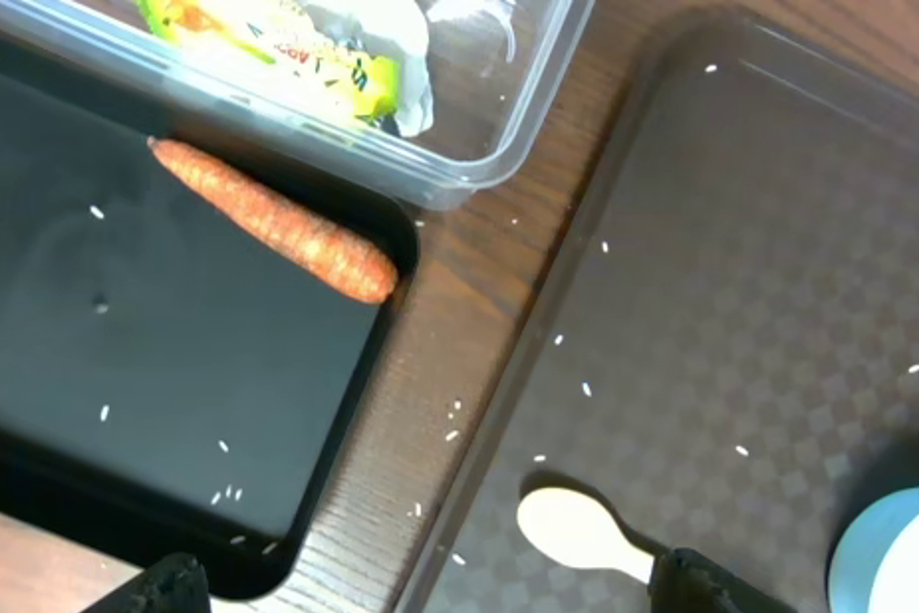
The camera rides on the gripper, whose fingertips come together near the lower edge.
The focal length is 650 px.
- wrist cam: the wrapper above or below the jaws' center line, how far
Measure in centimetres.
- Up 7.0 centimeters.
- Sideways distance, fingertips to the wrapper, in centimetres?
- Left 6.8 centimeters.
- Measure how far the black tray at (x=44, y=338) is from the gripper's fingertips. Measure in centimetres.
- 28.2 centimeters.
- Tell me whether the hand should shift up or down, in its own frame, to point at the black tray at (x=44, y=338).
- Down.
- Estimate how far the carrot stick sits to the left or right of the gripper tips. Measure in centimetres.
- Left 6.9 centimeters.
